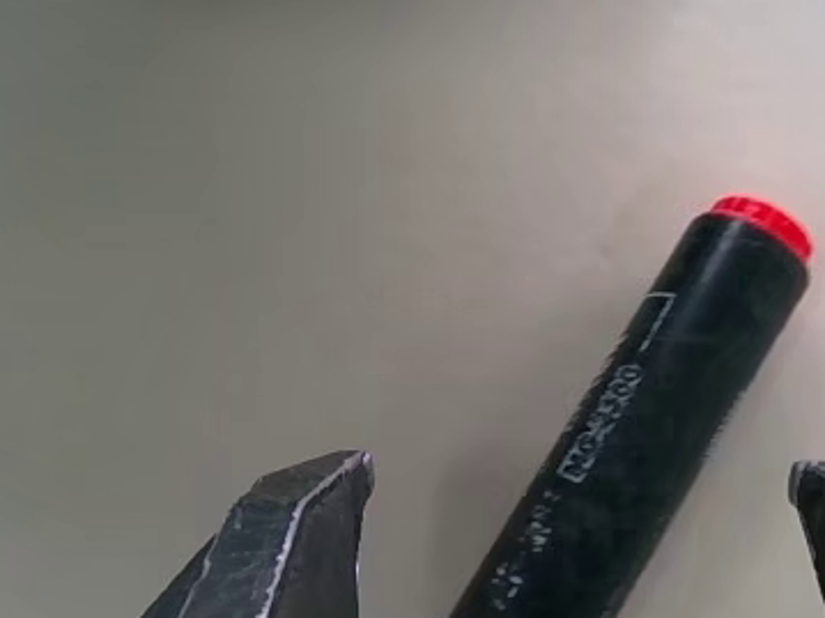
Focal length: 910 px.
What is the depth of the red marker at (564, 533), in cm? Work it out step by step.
Physical size ≈ 1.8 cm
Endpoints: (517, 505), (637, 578)
Size in pixels = sqrt((637 - 517)^2 + (578 - 505)^2) = 140 px
Depth = focal length * physical size / size in pixels = 910 * 1.8 / 140 = 11.7 cm
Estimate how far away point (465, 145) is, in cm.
14.7
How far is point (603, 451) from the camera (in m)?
0.12
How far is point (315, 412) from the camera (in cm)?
13.5
